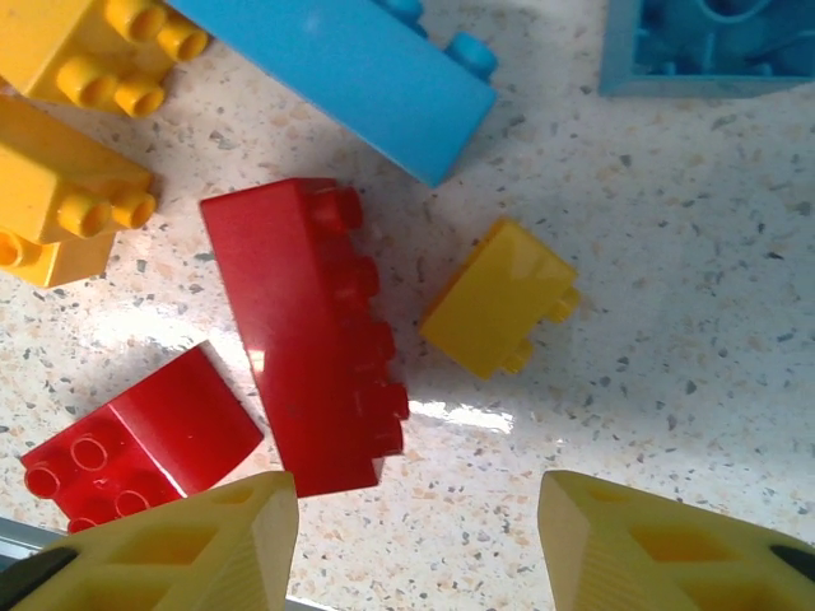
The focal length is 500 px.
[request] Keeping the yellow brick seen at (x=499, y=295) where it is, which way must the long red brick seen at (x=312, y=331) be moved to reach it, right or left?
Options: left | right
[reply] right
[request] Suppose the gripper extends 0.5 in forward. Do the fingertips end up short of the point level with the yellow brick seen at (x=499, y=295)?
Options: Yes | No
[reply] Yes
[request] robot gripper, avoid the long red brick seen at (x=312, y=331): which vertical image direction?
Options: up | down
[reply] down
